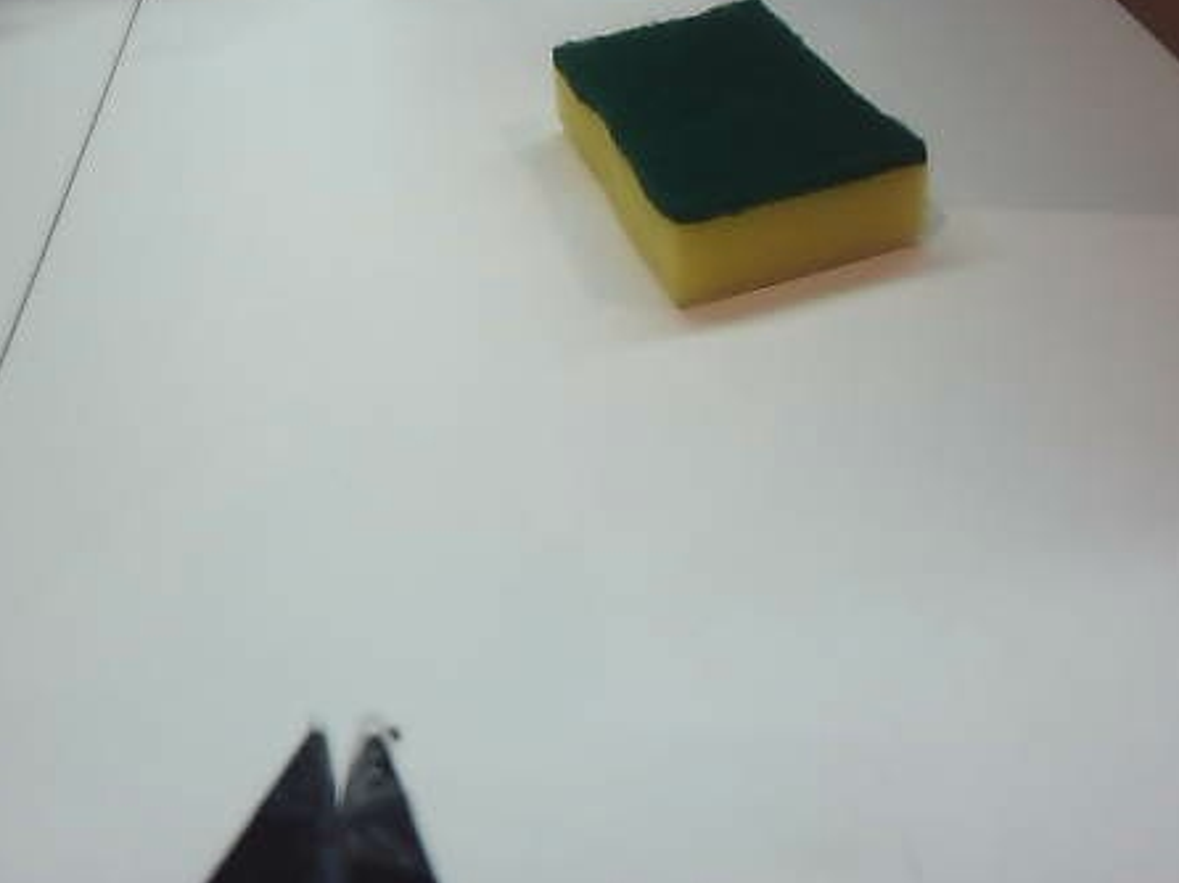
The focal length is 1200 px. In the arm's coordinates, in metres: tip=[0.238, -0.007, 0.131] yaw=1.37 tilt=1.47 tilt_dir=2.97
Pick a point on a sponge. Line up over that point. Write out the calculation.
Sponge: at (746, 146)
Going straight down, the gripper lands: below the image
Error right in the image ≈ 0.069 m
Error up in the image ≈ 0.228 m
Image right, in the arm's axes = (cos(yaw), sin(yaw)) = (cos(1.37), sin(1.37)) = (0.199, 0.980)
Image up, in the arm's axes = (-sin(yaw), cos(yaw)) = (-0.980, 0.199)
Move = error right · image right + error up · image up = 0.069 · (0.199, 0.980) + 0.228 · (-0.980, 0.199) = (-0.210, 0.113) m
Target = tip + move = (0.238, -0.007) + (-0.210, 0.113) = (0.028, 0.106) m
Distance to move = √((-0.210)² + 0.113²) = 0.238 m
Lined up already (within 0.02 m)? 0.238 ≥ 0.02, so no
